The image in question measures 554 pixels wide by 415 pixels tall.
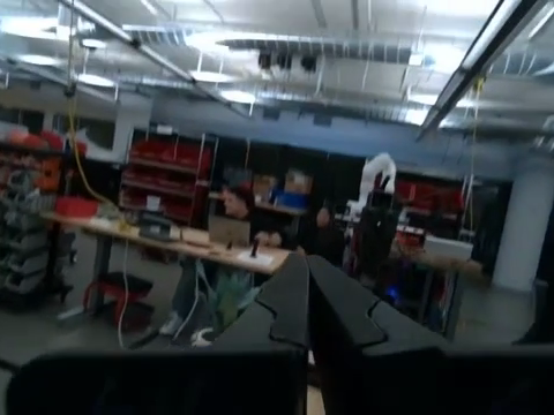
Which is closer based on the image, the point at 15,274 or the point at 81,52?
the point at 15,274

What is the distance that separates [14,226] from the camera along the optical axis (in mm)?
2951

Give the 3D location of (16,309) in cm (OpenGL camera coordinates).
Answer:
(-210.9, -82.8, -296.5)

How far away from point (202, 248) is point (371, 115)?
11.875ft

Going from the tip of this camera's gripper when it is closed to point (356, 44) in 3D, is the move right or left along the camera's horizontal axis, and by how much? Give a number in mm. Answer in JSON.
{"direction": "right", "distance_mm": 801}

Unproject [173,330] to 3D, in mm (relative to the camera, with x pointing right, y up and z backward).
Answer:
(-825, -981, -2956)

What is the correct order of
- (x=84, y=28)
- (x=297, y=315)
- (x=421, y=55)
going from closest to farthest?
(x=297, y=315)
(x=421, y=55)
(x=84, y=28)

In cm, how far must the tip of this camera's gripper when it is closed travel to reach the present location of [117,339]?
307.4

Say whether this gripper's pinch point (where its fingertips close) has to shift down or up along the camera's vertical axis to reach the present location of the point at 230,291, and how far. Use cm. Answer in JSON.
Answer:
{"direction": "down", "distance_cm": 16.6}

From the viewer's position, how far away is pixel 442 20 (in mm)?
3410

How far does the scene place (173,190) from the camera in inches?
213.96

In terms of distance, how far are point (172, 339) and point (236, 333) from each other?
123.39 inches

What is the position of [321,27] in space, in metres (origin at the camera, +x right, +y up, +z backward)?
(0.450, 1.831, -3.799)

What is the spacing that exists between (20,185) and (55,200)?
0.301 meters

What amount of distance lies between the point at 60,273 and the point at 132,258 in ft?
4.269

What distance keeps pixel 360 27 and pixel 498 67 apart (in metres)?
1.369

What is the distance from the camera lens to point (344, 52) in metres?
3.978

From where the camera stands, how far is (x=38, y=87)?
534.6 centimetres

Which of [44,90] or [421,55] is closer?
[421,55]

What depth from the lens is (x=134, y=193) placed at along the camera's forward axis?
5472 millimetres

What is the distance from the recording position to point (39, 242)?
3048mm

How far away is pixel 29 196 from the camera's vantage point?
2.874m

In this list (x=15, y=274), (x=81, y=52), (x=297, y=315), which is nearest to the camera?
(x=297, y=315)

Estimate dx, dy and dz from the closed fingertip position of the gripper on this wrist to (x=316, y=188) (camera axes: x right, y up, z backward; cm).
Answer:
(53.8, 28.1, -506.8)

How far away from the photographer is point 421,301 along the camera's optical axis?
3.509 metres

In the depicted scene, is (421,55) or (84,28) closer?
(421,55)

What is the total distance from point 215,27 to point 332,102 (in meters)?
1.852
